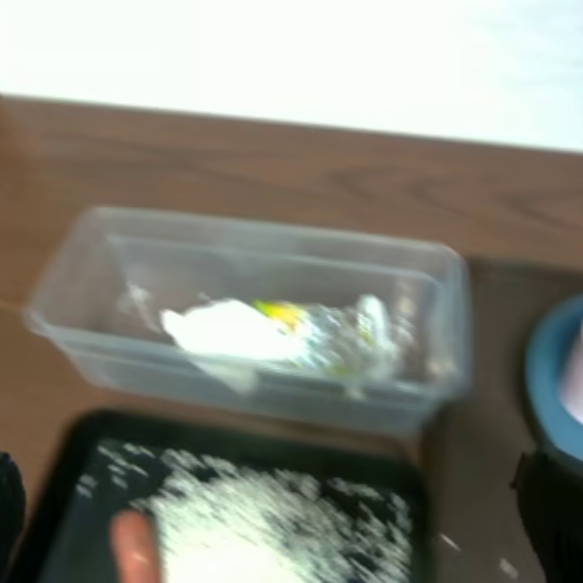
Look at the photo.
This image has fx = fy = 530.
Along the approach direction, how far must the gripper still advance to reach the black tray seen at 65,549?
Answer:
about 7.3 in
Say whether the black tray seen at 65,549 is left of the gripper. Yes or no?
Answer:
yes
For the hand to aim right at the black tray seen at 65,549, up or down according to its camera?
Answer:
down
